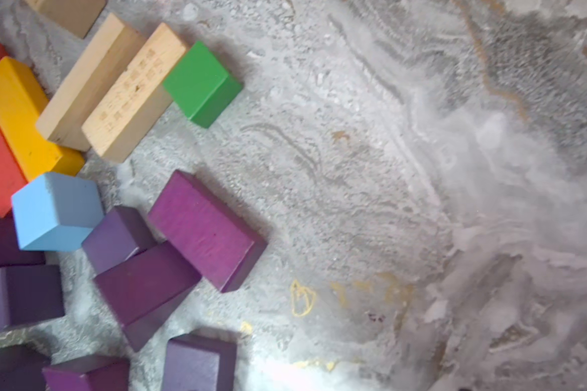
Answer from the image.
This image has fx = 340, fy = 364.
<question>If the purple brick seen at column 212, row 237 were pushed straight away from the tan block seen at column 115, row 44, which way would it move from the camera's view, right or left?</question>
<answer>Right.</answer>
<question>If you removed whichever of the tan block seen at column 115, row 44 or the purple brick seen at column 212, row 237 is further right in the image, which would remain?</question>
<answer>The tan block.</answer>
<question>If the photo were a map with north at the top, would the light blue block seen at column 58, row 212 be north of the tan block seen at column 115, row 44?</question>
<answer>No.</answer>
<question>Using the usual image convention with the origin at the top-left corner, which has a greater row index: the tan block seen at column 115, row 44 or the purple brick seen at column 212, row 237?</question>
<answer>The purple brick.</answer>
